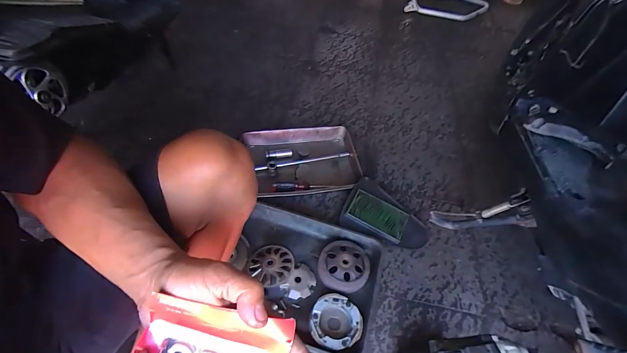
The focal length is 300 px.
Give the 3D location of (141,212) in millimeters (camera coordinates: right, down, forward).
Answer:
(-175, 37, 310)

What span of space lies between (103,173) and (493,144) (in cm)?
104.6

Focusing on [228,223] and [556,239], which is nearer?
[228,223]

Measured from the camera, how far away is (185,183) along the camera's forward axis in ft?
1.166

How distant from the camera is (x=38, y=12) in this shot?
0.525 meters

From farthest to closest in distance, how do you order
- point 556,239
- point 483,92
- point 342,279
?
point 483,92, point 342,279, point 556,239

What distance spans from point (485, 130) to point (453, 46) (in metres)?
0.575

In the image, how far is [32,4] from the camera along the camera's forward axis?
53.1 cm

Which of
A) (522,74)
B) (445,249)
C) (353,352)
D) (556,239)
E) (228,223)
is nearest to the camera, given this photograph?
(228,223)

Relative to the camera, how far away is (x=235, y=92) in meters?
1.117

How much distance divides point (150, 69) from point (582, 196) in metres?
1.179

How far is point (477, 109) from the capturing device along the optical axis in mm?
1097

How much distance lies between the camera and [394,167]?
0.920 meters

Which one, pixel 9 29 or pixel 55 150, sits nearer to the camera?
pixel 55 150

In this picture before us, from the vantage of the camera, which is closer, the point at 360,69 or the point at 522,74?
the point at 522,74

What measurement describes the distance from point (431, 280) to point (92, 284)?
2.146 feet

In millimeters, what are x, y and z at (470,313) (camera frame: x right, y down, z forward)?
(345, 301, 672)

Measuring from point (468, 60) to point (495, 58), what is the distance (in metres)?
0.136

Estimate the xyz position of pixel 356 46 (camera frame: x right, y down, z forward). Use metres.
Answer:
(0.191, -0.577, 1.358)

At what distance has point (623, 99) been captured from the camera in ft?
1.889

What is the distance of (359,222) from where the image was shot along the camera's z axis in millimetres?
759

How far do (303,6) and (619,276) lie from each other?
166.2 cm

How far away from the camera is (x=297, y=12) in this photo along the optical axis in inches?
61.35
